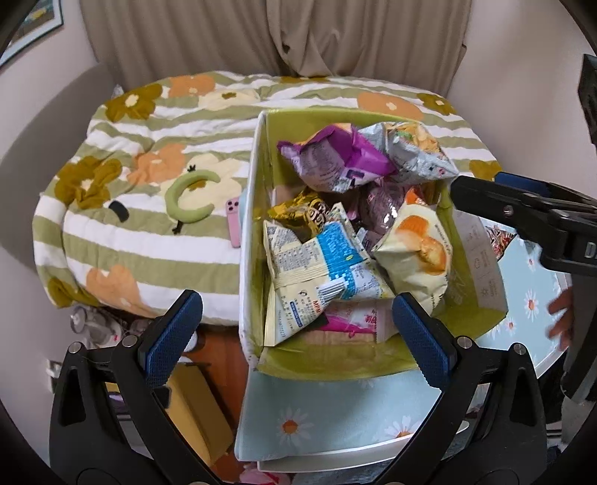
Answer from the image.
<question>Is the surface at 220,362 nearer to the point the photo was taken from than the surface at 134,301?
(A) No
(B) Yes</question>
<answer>A</answer>
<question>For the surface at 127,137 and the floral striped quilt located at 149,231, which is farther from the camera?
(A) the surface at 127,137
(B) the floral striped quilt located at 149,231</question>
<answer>A</answer>
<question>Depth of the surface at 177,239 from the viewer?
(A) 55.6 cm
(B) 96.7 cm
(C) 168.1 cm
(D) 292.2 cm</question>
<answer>A</answer>
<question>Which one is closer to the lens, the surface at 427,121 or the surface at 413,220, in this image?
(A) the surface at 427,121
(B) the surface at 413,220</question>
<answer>B</answer>
